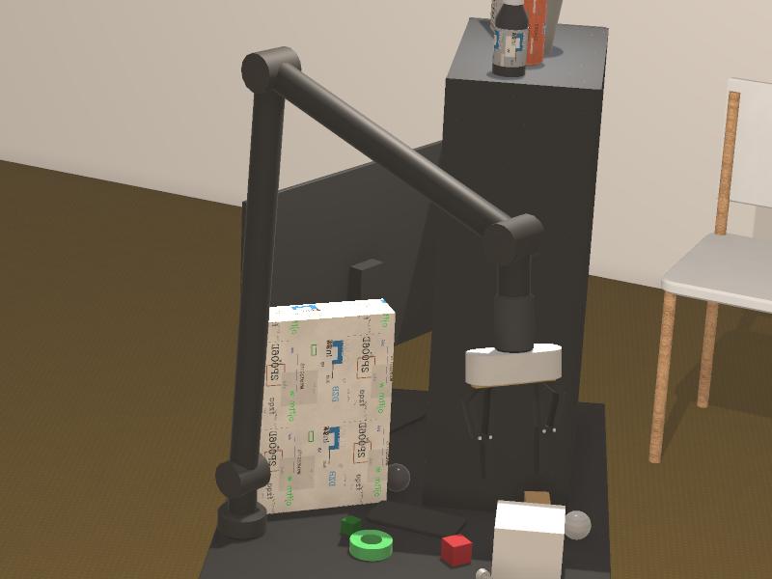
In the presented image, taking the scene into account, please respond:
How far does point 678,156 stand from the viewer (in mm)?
6044

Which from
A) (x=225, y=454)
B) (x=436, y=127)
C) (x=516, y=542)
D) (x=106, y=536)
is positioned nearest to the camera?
(x=516, y=542)

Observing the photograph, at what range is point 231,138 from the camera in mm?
6665

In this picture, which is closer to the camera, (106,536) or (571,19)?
(106,536)

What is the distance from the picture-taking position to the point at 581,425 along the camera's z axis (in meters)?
3.581

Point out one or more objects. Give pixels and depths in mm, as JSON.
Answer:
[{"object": "cube", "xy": [350, 525], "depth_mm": 3156}, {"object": "ball", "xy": [577, 525], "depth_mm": 3161}]

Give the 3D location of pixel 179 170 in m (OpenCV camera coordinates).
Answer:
(-0.654, -0.378, 6.782)

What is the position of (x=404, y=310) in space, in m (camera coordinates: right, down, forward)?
(0.032, 0.035, 3.589)

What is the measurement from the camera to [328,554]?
310.7cm

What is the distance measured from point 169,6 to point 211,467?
213.4 cm

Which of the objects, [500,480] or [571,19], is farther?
[571,19]

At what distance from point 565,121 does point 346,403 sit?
541mm

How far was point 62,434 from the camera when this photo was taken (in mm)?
5069

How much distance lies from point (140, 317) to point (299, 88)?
3.024 m

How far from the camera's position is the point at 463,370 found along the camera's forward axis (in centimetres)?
318.4

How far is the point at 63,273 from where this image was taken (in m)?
6.092

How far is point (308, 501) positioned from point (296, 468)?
0.060 metres

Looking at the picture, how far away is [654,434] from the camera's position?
16.535 ft
